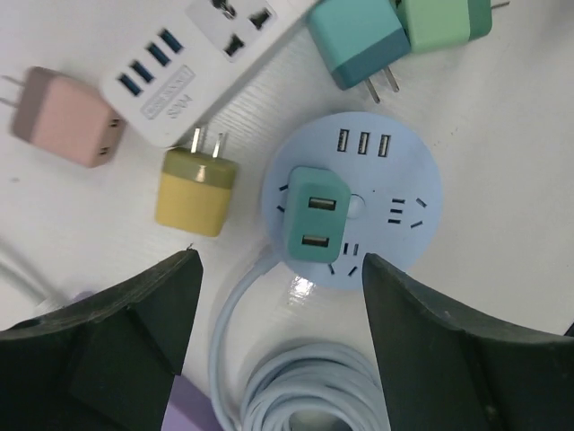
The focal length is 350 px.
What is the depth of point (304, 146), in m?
0.196
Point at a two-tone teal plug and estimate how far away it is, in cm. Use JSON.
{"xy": [360, 36], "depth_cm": 18.4}
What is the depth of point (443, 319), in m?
0.077
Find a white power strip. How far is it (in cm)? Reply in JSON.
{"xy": [200, 54], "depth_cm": 17.9}
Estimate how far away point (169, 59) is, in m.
0.179
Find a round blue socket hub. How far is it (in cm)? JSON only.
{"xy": [387, 166], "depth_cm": 20.1}
